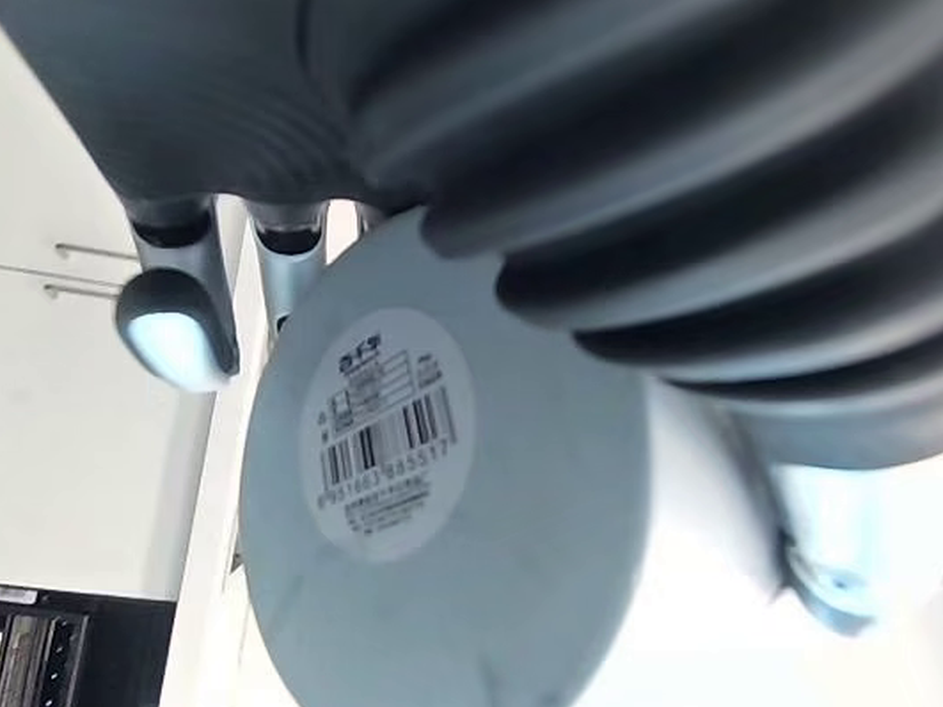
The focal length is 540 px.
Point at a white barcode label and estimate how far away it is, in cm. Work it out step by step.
Position in the image: (388, 409)
Endpoints: (387, 309), (387, 560)
Apparent size = 560 - 309 = 251 px
Real size ≈ 4.3 cm
Depth = focal length * real size / apparent size = 540 * 4.3 / 251 = 9.3 cm
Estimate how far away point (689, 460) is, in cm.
6.5
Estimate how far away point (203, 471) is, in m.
0.579
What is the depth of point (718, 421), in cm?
7.0
